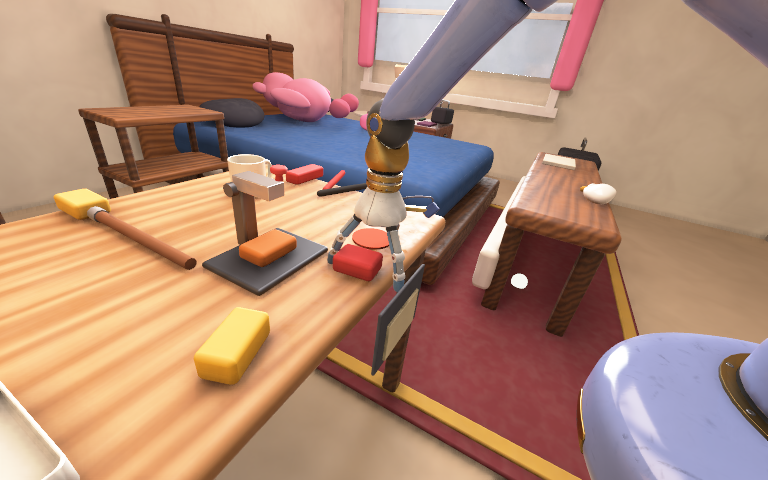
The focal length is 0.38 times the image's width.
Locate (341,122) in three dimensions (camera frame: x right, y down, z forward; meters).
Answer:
(-0.412, -1.139, 3.034)

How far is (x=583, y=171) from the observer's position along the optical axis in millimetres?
2032

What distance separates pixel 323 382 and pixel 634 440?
1.104 m

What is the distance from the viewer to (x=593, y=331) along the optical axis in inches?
61.22

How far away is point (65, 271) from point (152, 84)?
257.0 cm

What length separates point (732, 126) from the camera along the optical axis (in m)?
2.846

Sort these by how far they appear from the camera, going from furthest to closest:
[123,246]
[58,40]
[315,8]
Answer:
1. [315,8]
2. [58,40]
3. [123,246]

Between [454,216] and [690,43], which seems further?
[690,43]

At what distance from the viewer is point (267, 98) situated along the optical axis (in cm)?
279.6

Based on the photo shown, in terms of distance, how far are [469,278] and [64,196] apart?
1.707 meters

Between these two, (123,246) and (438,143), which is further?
(438,143)

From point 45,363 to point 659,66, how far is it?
4293 mm

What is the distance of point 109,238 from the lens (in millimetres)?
595

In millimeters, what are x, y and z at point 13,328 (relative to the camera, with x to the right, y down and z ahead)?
(-469, 112, 396)

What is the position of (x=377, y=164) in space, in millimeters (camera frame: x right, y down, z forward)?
(-10, -115, 478)

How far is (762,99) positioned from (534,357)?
340.2 cm

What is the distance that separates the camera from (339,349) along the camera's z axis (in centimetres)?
129.2

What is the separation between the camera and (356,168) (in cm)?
174.5

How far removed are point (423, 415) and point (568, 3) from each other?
3.805m

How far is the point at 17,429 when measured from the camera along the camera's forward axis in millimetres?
295

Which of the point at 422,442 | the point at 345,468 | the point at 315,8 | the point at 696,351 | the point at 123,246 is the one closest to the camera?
the point at 696,351

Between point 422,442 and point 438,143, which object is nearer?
point 422,442

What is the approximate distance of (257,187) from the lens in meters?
0.502
